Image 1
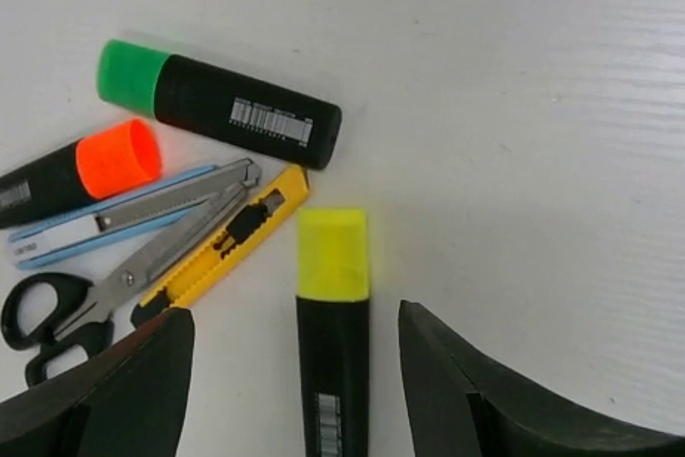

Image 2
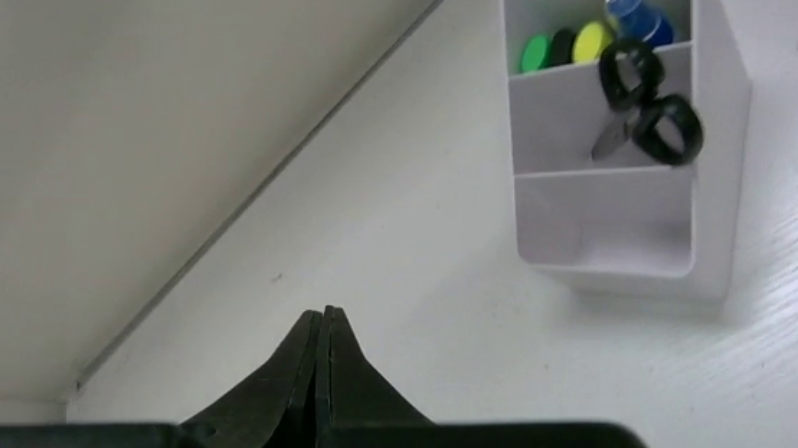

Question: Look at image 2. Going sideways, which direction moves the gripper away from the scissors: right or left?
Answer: Left

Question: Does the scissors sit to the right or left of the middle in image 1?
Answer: Left

